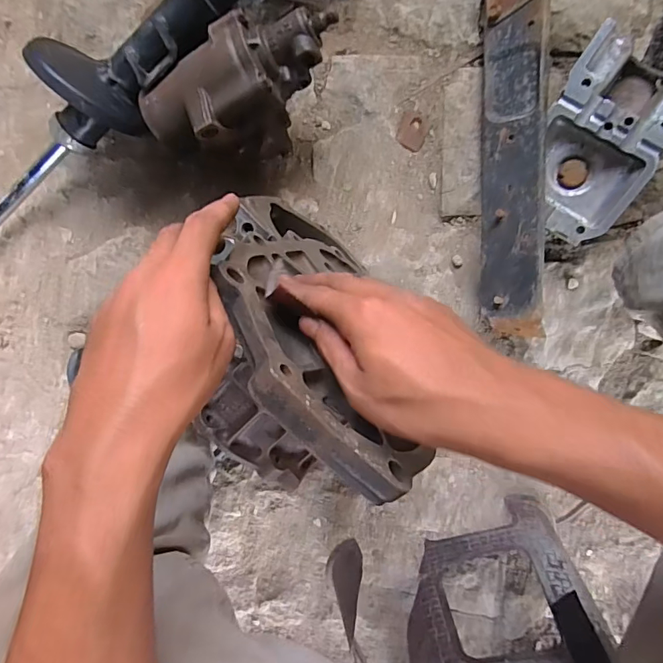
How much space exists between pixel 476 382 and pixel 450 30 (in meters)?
0.55

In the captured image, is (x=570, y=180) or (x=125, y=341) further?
(x=570, y=180)

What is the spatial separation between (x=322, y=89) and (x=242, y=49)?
0.15m

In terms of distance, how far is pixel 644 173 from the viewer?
519mm

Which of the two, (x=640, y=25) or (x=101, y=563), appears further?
(x=640, y=25)

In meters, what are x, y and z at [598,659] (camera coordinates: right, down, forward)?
(0.197, 0.242, 0.344)

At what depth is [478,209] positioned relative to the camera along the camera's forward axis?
0.60 metres

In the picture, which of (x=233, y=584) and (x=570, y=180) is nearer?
(x=570, y=180)

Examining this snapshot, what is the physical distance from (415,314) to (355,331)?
0.103 feet

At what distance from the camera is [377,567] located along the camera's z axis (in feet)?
2.26

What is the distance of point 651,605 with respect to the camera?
1.039ft

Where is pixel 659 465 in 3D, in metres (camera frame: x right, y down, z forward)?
(0.126, 0.052, 0.180)

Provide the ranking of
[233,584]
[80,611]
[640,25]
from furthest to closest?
[233,584] → [640,25] → [80,611]

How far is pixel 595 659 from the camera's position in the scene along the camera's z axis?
1.135ft

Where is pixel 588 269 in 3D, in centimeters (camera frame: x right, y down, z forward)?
(33.7, -8.1, 61.4)

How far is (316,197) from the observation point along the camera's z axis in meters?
0.63

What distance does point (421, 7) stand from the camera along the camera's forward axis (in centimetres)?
57.8

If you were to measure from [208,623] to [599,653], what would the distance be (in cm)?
28.6

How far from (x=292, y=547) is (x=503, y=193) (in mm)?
582

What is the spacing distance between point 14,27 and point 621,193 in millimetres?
836

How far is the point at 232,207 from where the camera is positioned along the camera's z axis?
0.28m

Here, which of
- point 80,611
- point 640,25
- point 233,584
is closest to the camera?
point 80,611

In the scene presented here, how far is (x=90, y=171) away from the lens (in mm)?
656
